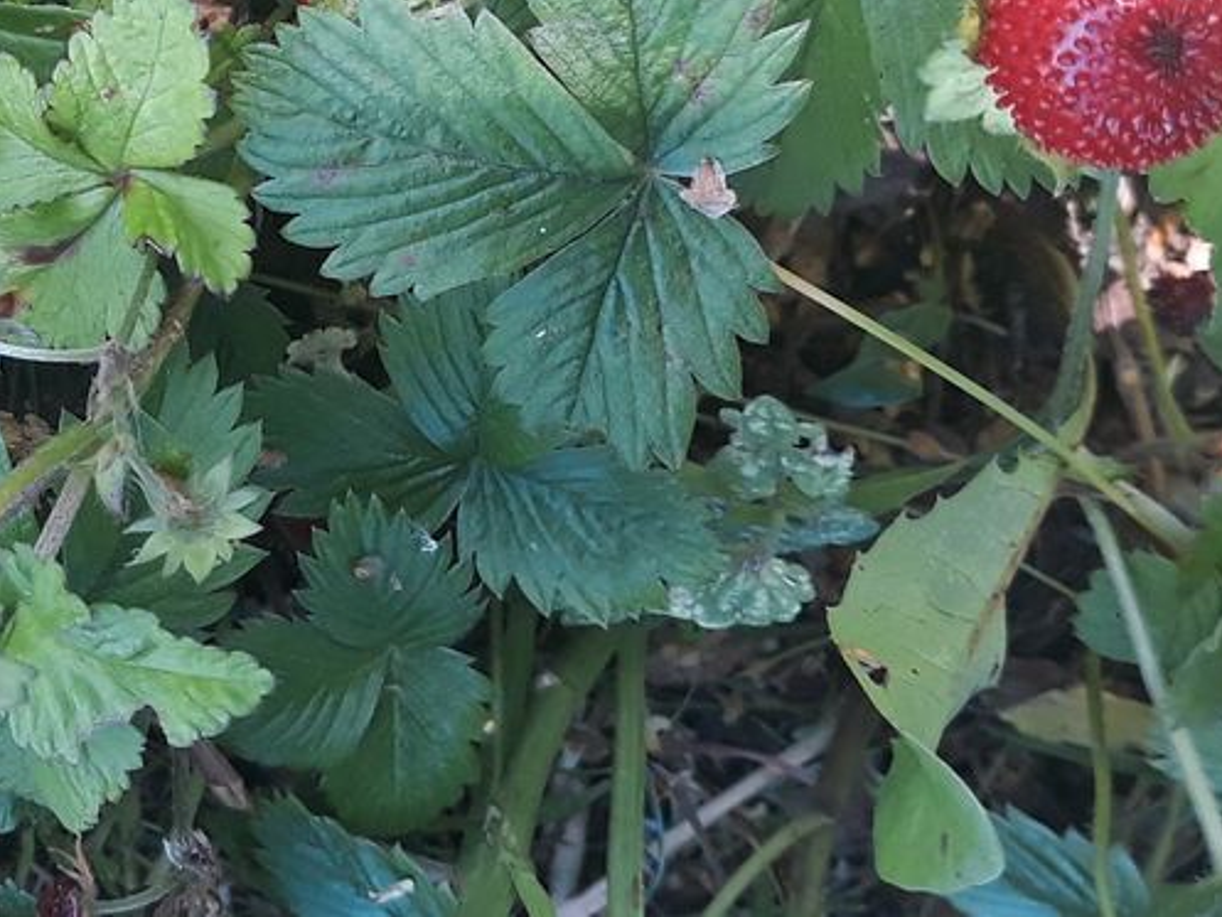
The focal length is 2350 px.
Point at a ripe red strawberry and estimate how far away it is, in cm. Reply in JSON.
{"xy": [1122, 35], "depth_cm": 13.0}
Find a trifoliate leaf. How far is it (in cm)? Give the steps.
Position in the image: (549, 161)
Endpoints: (298, 28), (765, 269)
Size in the image = √((765 − 298)² + (269 − 28)²) = 526 px
Actual size ≈ 3.3 cm
Distance = focal length × actual size / size in the image = 2350 × 3.3 / 526 = 14.7 cm
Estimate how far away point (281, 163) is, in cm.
15.0
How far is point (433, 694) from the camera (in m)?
0.17
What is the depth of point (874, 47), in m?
0.15
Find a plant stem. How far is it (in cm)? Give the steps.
Position in the image: (1014, 419)
Endpoints: (773, 266), (1191, 542)
Size in the image = √((1191 − 773)² + (542 − 266)²) = 501 px
Actual size ≈ 3.5 cm
Distance = focal length × actual size / size in the image = 2350 × 3.5 / 501 = 16.4 cm
